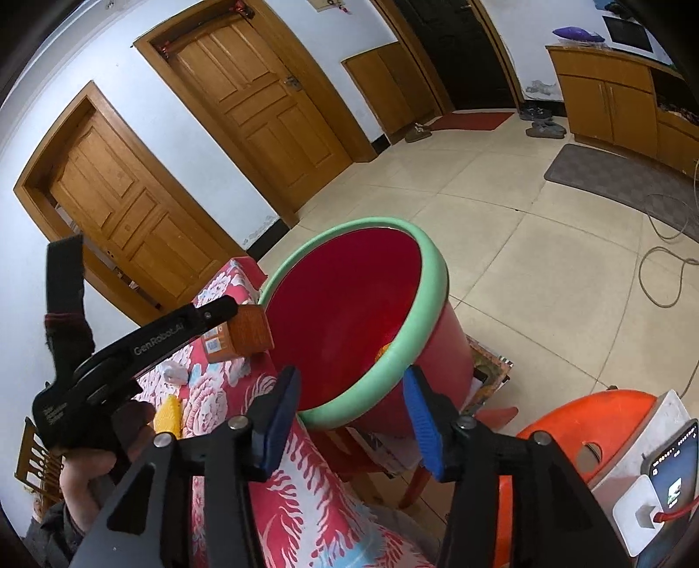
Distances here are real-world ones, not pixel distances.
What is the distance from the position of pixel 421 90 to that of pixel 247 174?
1.78 meters

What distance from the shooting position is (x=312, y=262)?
36.0cm

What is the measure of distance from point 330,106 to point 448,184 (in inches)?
49.73

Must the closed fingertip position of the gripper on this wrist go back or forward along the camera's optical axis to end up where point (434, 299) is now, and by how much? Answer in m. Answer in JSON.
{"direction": "forward", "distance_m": 0.056}

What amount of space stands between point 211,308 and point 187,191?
1.74 meters

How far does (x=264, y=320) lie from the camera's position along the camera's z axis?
23.1 cm

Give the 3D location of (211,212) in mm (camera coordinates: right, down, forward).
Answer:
(-937, -621, 1567)

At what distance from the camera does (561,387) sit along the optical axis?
0.48 metres

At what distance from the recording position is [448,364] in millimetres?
259

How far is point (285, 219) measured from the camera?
1.88 m

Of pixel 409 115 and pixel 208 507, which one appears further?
pixel 409 115

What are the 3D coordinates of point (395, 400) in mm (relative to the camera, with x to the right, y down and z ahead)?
(40, 86, 228)

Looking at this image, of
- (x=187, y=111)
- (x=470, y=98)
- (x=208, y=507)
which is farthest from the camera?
(x=470, y=98)

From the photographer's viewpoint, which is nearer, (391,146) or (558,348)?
(558,348)

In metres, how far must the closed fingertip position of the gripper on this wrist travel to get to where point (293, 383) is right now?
0.03

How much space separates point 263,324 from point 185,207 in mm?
1744

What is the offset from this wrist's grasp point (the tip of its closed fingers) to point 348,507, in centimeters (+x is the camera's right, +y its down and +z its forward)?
(-0.2, 8.8, 0.1)

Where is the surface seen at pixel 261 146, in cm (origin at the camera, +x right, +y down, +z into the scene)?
(-68.4, -121.0, 172.0)

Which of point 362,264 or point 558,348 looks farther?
point 558,348

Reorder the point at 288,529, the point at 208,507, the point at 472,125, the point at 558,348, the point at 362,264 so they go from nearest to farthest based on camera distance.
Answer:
1. the point at 208,507
2. the point at 288,529
3. the point at 362,264
4. the point at 558,348
5. the point at 472,125

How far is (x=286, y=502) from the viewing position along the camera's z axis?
0.443 feet

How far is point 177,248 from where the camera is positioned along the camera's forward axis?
68.18 inches

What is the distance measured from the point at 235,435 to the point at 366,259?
0.998 ft

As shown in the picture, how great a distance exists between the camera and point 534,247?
0.74 meters

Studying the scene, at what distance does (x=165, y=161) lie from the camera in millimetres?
1241

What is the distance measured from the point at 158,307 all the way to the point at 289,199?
57.18 inches

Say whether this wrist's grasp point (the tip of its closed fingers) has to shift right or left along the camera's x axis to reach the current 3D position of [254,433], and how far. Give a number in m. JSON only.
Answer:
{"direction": "left", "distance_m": 0.031}
